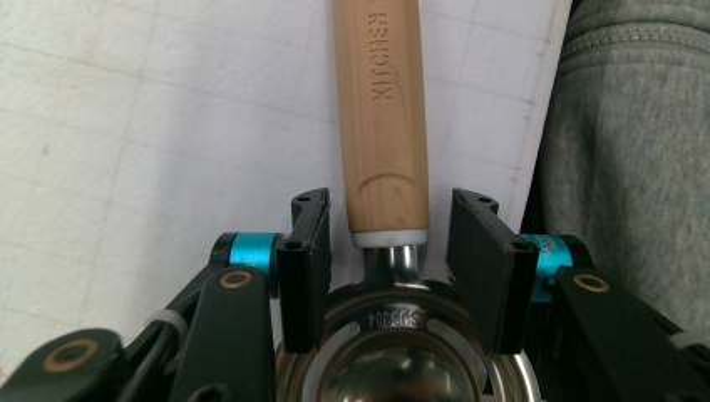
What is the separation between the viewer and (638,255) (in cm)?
13.0

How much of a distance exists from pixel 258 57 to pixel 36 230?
0.09 meters

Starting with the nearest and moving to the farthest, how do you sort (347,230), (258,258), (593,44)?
1. (258,258)
2. (347,230)
3. (593,44)

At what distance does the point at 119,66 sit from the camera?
112 millimetres

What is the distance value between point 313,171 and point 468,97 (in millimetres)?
52

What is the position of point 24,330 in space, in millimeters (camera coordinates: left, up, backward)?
(103, -40, -112)

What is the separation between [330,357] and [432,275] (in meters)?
0.03

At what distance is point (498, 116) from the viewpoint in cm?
11.2

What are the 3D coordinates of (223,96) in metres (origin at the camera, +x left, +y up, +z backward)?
(0.041, 0.032, -0.112)

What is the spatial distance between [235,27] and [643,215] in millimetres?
153

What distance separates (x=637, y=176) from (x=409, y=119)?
3.77 inches

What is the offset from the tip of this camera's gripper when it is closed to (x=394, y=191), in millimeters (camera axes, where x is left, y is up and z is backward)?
(1, 10, 30)

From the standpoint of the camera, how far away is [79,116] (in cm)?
11.2

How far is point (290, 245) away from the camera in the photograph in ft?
0.22

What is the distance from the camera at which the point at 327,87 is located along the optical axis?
4.40 inches

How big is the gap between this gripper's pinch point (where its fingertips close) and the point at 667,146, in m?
0.10

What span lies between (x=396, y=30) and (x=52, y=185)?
0.11 meters

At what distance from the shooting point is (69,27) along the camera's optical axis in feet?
0.37

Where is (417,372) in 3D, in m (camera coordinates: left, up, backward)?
(-0.014, -0.040, -0.083)

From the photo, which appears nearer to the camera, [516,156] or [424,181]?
[424,181]

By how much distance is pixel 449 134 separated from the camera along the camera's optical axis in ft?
0.37

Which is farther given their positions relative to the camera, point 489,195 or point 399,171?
point 489,195

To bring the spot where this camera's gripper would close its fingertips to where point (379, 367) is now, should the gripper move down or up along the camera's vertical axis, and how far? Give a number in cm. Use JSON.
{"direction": "down", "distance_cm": 3.1}

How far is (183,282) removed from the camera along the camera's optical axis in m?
0.11

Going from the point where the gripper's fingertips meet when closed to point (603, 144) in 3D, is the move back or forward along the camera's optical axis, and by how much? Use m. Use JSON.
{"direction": "forward", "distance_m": 0.021}

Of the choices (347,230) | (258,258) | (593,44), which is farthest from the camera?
(593,44)
